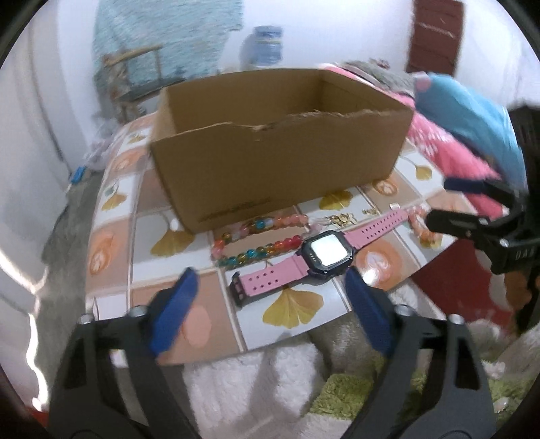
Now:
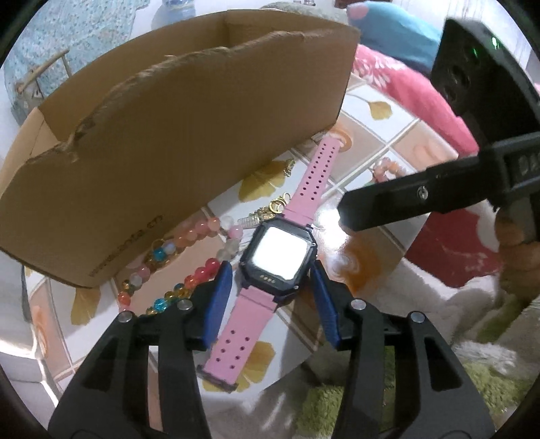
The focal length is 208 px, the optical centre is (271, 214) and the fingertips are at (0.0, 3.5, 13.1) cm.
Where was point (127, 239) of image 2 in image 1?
[241, 204]
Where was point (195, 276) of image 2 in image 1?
[283, 242]
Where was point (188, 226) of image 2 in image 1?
[283, 214]
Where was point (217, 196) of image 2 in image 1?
[305, 201]
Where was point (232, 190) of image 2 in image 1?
[315, 201]
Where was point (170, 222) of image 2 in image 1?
[273, 207]
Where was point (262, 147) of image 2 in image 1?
[341, 179]
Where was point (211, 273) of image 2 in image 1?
[295, 244]
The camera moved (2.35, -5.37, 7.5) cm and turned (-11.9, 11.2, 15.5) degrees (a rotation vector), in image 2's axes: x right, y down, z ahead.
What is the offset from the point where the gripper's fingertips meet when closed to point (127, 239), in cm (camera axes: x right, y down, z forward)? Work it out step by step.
Match in image 1: (241, 204)
Lens distortion: too large to triangulate
Estimated depth ≈ 11.5 cm
Right of the camera ≈ -9.7 cm
Down from the camera ≈ 1.7 cm
From the fingertips = (right, down, depth) − fingertips = (-9.7, 1.7, 11.5) − (0.0, 3.5, 13.1) = (-9.7, -1.8, -1.6) cm
Would the fingertips close on that exact spot? no
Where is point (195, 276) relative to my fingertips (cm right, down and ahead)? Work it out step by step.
Match in image 1: (283, 242)
Lens distortion: too large to triangulate
Estimated depth ≈ 12.3 cm
Right of the camera ≈ -4.9 cm
Down from the camera ≈ 4.0 cm
From the fingertips = (right, down, depth) − fingertips = (-4.9, 4.0, 12.3) − (0.0, 3.5, 13.1) = (-4.9, 0.5, -0.8) cm
Would the fingertips close on that exact spot? maybe
